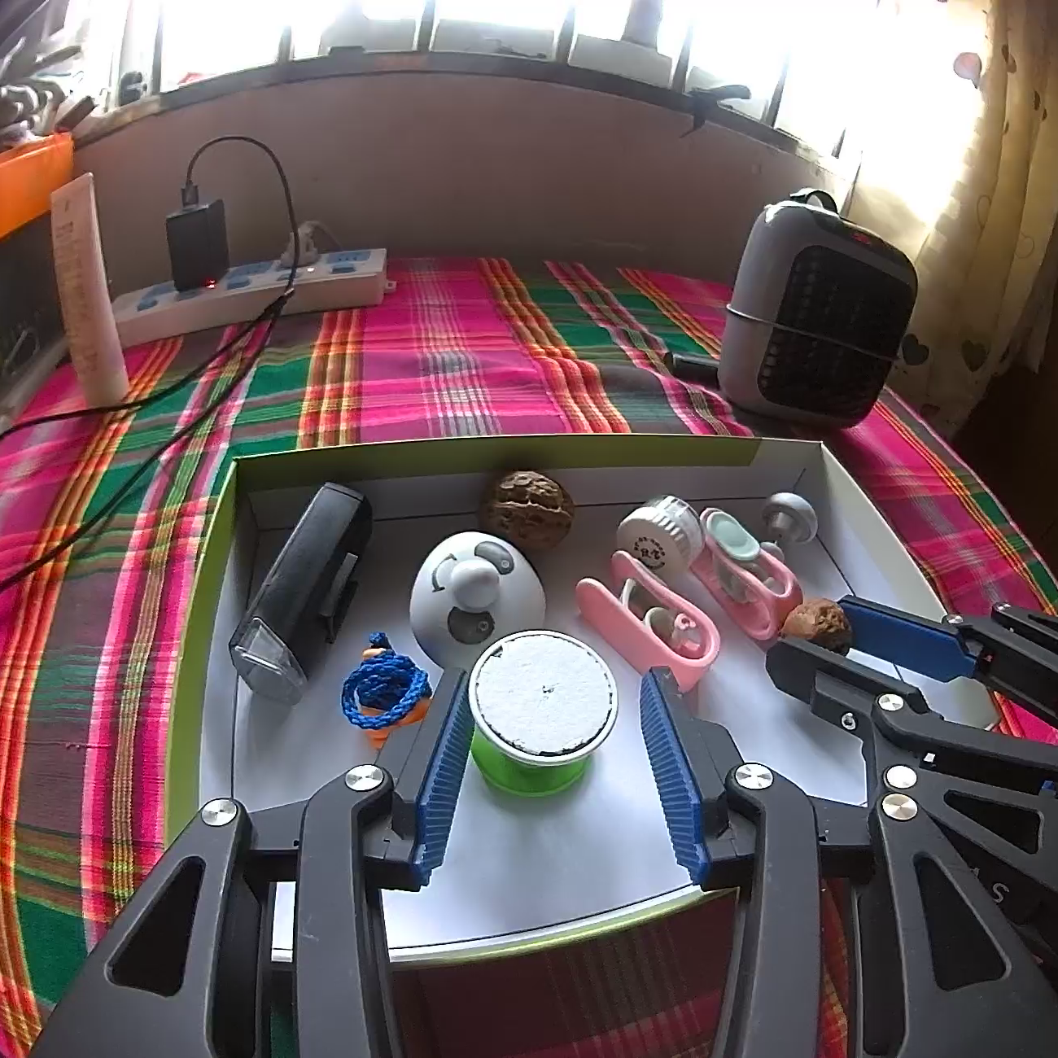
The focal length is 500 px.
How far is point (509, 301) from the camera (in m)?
0.343
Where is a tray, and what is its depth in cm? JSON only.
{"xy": [581, 861], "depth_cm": 11.2}
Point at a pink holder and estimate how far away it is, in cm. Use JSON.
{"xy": [689, 652], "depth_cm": 14.6}
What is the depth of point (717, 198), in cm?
46.4
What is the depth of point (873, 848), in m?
0.059
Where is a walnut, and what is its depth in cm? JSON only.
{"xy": [526, 509], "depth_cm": 15.8}
